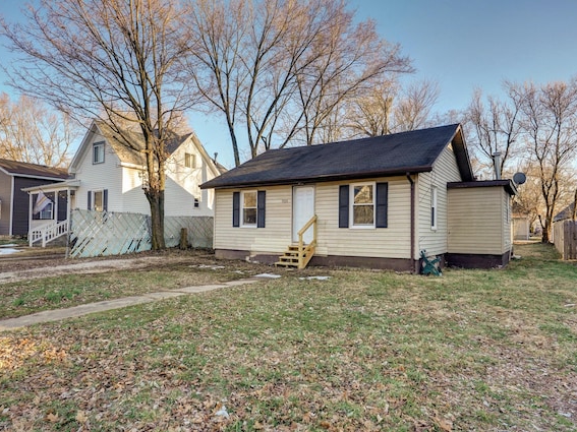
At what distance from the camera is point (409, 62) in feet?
65.3

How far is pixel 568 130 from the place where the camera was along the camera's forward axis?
1004 inches

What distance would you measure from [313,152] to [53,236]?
1469 centimetres

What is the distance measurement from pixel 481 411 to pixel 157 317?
419 cm

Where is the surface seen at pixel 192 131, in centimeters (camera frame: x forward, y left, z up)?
(2259, 610, 538)

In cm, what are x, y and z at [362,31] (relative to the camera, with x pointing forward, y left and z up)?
(1964, -406, 1015)

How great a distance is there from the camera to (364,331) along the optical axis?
4742mm

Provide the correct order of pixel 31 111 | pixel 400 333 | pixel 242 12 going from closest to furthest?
pixel 400 333 → pixel 242 12 → pixel 31 111

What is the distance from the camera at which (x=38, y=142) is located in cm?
3709

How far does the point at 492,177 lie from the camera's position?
107 ft

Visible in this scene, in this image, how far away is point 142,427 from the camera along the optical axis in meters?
2.53

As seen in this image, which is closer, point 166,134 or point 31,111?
point 166,134

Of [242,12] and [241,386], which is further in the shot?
[242,12]

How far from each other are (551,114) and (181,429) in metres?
31.4

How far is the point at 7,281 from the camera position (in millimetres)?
8187

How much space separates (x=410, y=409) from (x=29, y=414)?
2946mm

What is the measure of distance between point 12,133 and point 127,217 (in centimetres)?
3096

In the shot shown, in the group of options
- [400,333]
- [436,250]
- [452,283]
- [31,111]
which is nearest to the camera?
[400,333]

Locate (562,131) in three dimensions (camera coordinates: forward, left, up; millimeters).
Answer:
(25662, -19353, 5972)

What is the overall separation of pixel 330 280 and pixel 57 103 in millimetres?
13052

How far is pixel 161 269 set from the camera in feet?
34.4

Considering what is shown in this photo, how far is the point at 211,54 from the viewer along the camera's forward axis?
20.3 meters

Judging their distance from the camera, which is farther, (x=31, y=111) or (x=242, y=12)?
(x=31, y=111)
